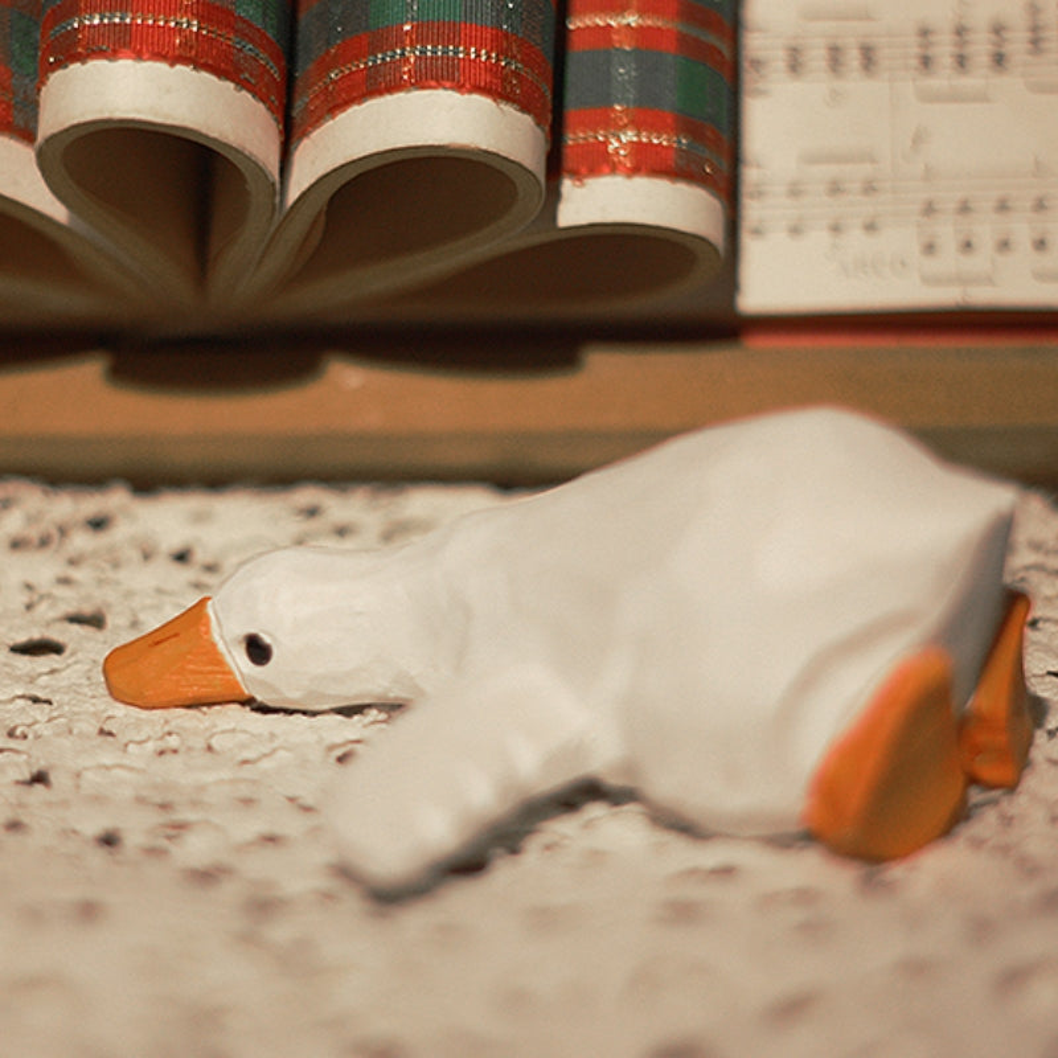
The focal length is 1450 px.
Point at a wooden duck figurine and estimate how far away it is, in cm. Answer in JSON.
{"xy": [647, 647], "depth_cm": 15.1}
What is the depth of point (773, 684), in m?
0.14
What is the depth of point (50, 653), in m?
0.20
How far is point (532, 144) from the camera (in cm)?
20.4
